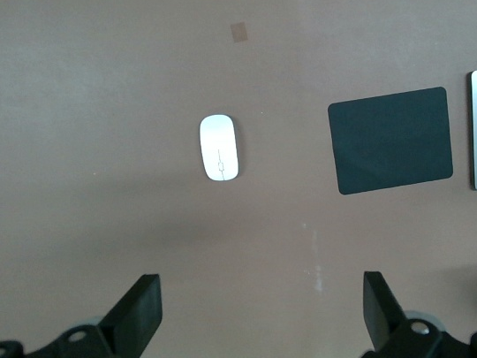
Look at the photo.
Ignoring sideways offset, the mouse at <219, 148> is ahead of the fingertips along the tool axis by 419 millimetres.
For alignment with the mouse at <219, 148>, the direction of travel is left.
